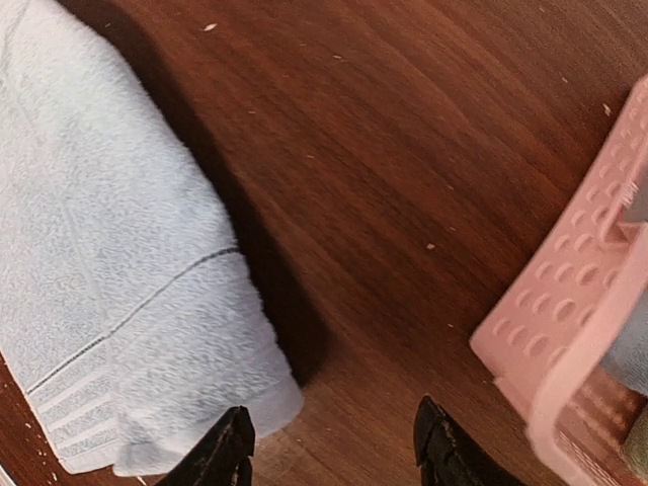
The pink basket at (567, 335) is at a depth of 80mm.
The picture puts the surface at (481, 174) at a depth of 146mm.
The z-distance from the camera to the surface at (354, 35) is 148mm.
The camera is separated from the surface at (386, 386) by 149mm.
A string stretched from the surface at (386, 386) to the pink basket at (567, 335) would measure 90mm.
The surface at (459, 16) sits 145mm from the camera.
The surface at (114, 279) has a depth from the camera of 143mm.
